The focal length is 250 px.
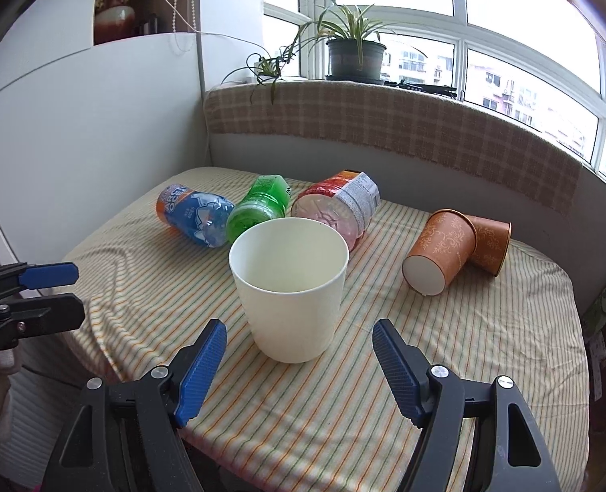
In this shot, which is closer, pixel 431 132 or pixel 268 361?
pixel 268 361

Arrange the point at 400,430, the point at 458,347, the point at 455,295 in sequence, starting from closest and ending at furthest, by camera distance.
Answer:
the point at 400,430, the point at 458,347, the point at 455,295

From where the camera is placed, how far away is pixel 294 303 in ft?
0.43

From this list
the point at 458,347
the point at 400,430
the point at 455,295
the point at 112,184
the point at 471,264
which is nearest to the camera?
the point at 400,430

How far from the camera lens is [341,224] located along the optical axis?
0.24 metres

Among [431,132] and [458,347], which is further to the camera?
[431,132]

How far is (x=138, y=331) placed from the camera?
0.20 m

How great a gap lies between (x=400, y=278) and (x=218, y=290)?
0.20 m

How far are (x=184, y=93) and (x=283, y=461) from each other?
2.418 ft

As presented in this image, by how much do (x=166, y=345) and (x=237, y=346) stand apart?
7.0cm

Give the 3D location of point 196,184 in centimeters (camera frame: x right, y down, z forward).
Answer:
(-21.7, -12.7, 46.2)

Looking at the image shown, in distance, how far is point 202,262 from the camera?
0.915 feet

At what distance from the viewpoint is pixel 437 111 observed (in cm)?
35.1

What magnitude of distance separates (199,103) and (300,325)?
0.68m

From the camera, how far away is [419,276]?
227 millimetres

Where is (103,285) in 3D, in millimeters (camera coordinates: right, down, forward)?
(-261, 48, 242)

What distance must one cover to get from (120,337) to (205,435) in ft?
0.44

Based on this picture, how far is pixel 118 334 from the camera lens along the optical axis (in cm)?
18.6

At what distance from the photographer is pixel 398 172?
455 millimetres

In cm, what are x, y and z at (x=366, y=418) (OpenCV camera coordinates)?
(4.7, 12.4, 14.2)

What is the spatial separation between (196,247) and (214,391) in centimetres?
19.6

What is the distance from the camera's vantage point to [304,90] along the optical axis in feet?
1.47
